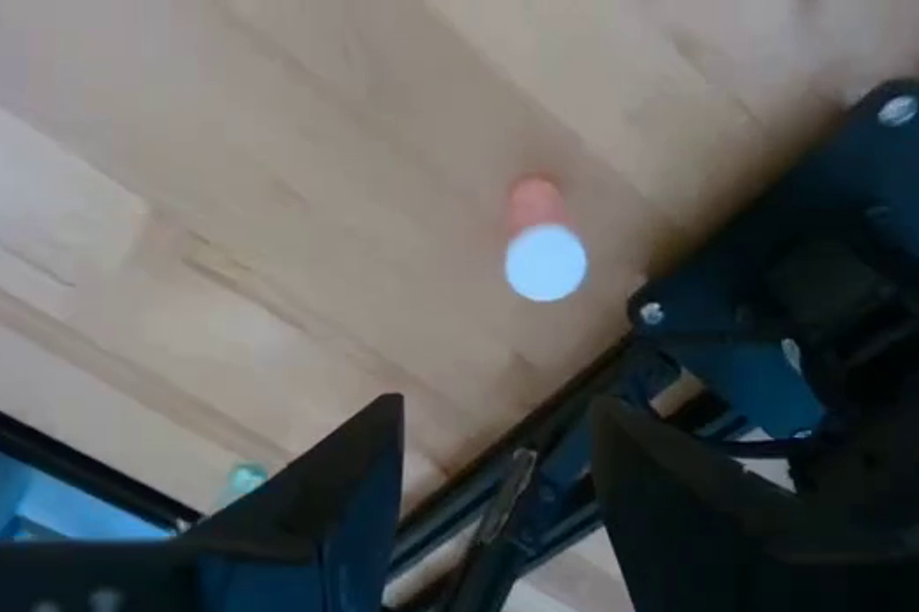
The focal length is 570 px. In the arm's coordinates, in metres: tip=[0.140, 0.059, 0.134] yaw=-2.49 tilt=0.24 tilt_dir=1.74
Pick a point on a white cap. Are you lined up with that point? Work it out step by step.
White cap: pixel (547, 263)
Going straight down, the gripper lands at: (517, 166)
Error right in the image ≈ 0.011 m
Error up in the image ≈ -0.012 m
Image right, in the arm's axes = (cos(yaw), sin(yaw)) = (cos(-2.49), sin(-2.49)) = (-0.795, -0.606)
Image up, in the arm's axes = (-sin(yaw), cos(yaw)) = (0.606, -0.795)
Move = error right * image right + error up * image up = 0.011 * (-0.795, -0.606) + (-0.012) * (0.606, -0.795) = (-0.016, 0.003) m
New position = tip + move = (0.140, 0.059) + (-0.016, 0.003) = (0.124, 0.062) m
Distance to move = sqrt((-0.016)^2 + 0.003^2) = 0.016 m
Lined up (within 0.02 m)? 0.016 < 0.02, so yes
